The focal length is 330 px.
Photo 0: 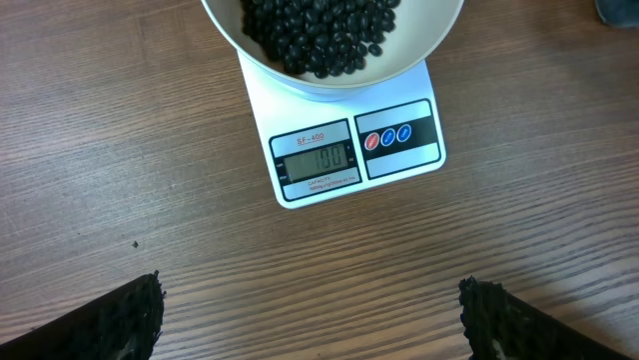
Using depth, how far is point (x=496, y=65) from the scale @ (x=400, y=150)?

about 13.1 centimeters

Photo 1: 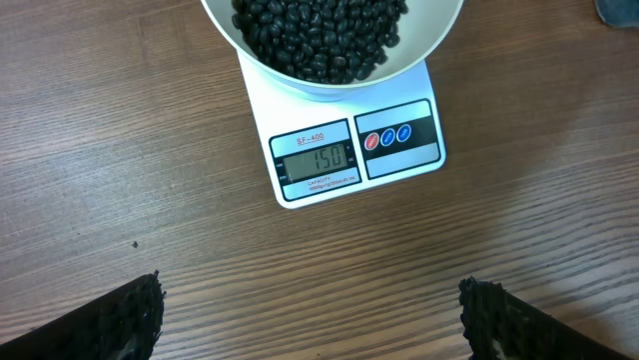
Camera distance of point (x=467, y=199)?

about 30.1 centimeters

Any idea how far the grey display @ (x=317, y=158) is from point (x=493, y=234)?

about 18.0 centimeters

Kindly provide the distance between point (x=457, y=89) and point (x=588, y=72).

about 13.7 centimeters

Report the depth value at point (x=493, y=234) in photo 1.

about 30.3 centimeters

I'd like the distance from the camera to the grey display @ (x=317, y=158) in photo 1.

about 27.1 centimeters

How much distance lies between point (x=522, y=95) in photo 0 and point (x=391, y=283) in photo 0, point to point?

about 21.7 centimeters

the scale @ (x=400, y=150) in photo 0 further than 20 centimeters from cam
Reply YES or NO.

YES

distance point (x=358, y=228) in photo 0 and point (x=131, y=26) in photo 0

about 26.5 centimeters

